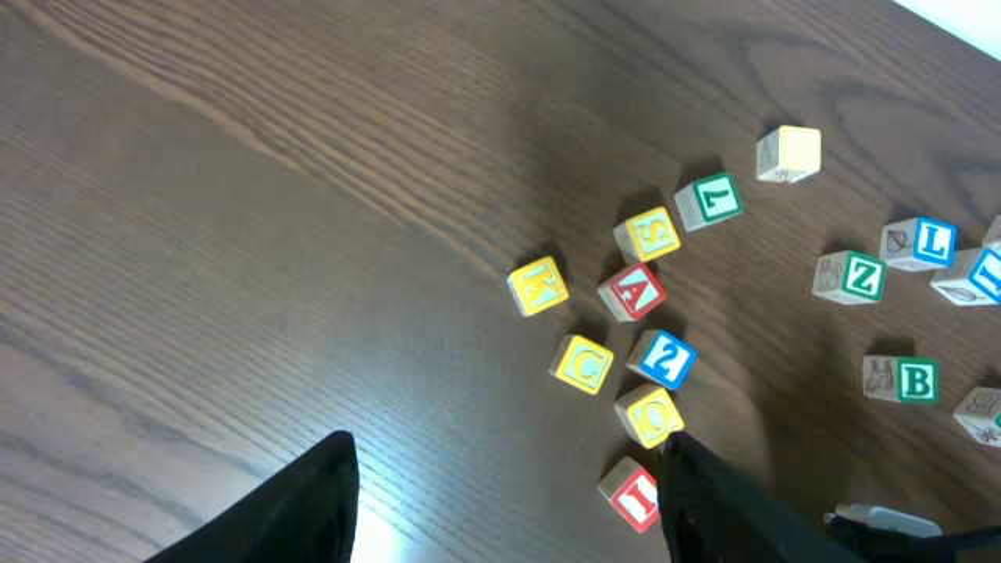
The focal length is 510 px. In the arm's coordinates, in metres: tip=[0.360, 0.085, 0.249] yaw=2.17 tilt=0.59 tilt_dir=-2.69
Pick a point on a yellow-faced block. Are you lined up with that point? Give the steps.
Yellow-faced block: pixel (537, 286)
Going straight down, the gripper lands at: (465, 376)
Error right in the picture ≈ 0.044 m
Error up in the picture ≈ 0.059 m
Picture right, in the arm's axes = (cos(yaw), sin(yaw)) = (cos(2.17), sin(2.17)) = (-0.564, 0.826)
Picture up, in the arm's axes = (-sin(yaw), cos(yaw)) = (-0.826, -0.564)
Move = error right * picture right + error up * picture up = 0.044 * (-0.564, 0.826) + 0.059 * (-0.826, -0.564) = (-0.074, 0.003) m
Goal = tip + move = (0.360, 0.085) + (-0.074, 0.003) = (0.286, 0.088) m
Length of the move = sqrt((-0.074)^2 + 0.003^2) = 0.074 m
Lined up (within 0.02 m)? 0.074 >= 0.02, so no
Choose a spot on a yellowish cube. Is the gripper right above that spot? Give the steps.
Yellowish cube: pixel (648, 240)
Going straight down, the gripper lands at: (465, 376)
Error right in the picture ≈ 0.118 m
Error up in the picture ≈ 0.091 m
Picture right, in the arm's axes = (cos(yaw), sin(yaw)) = (cos(2.17), sin(2.17)) = (-0.564, 0.826)
Picture up, in the arm's axes = (-sin(yaw), cos(yaw)) = (-0.826, -0.564)
Move = error right * picture right + error up * picture up = 0.118 * (-0.564, 0.826) + 0.091 * (-0.826, -0.564) = (-0.142, 0.046) m
Goal = tip + move = (0.360, 0.085) + (-0.142, 0.046) = (0.218, 0.131) m
Length of the move = sqrt((-0.142)^2 + 0.046^2) = 0.149 m
Lined up (within 0.02 m)? 0.149 >= 0.02, so no
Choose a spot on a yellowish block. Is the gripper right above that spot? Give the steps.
Yellowish block: pixel (648, 413)
Going straight down, the gripper lands at: (465, 376)
Error right in the picture ≈ 0.117 m
Error up in the picture ≈ -0.022 m
Picture right, in the arm's axes = (cos(yaw), sin(yaw)) = (cos(2.17), sin(2.17)) = (-0.564, 0.826)
Picture up, in the arm's axes = (-sin(yaw), cos(yaw)) = (-0.826, -0.564)
Move = error right * picture right + error up * picture up = 0.117 * (-0.564, 0.826) + (-0.022) * (-0.826, -0.564) = (-0.048, 0.109) m
Goal = tip + move = (0.360, 0.085) + (-0.048, 0.109) = (0.312, 0.194) m
Length of the move = sqrt((-0.048)^2 + 0.109^2) = 0.119 m
Lined up (within 0.02 m)? 0.119 >= 0.02, so no
